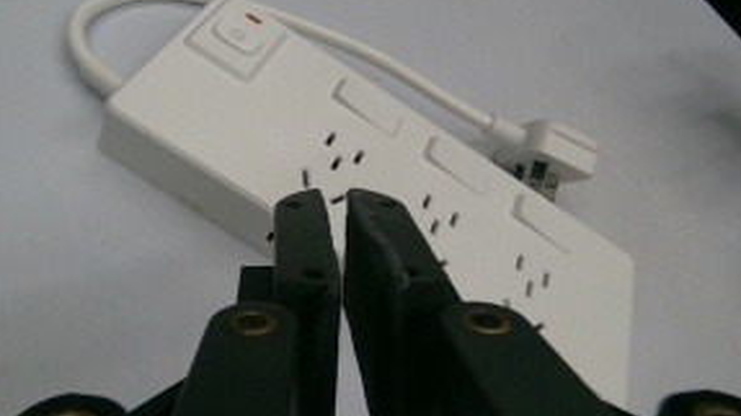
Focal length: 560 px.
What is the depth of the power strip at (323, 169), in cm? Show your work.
Real size: about 20.9 cm
Edges: (152, 60), (625, 361)
Size in pixels = sqrt((625 - 152)^2 + (361 - 60)^2) = 561 px
Distance from the camera = focal length * real size / size in pixels = 560 * 20.9 / 561 = 20.9 cm
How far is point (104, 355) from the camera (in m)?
0.170
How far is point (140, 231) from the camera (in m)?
0.193
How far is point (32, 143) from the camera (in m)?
0.194
